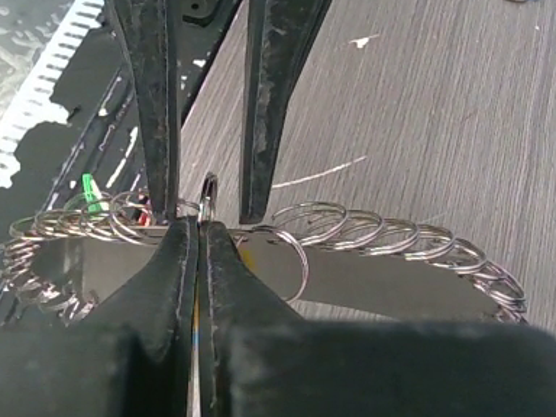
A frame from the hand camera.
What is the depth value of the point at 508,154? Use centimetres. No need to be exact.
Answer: Seen from the camera, the point at 508,154 lies at a depth of 39 cm.
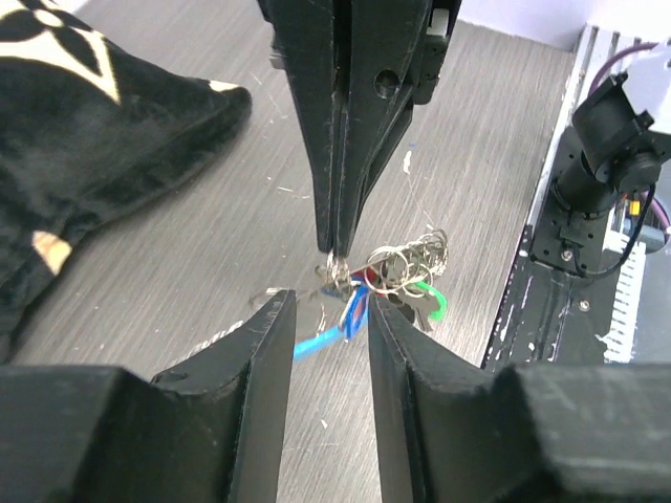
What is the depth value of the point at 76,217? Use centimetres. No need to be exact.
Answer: Seen from the camera, the point at 76,217 lies at a depth of 40 cm.
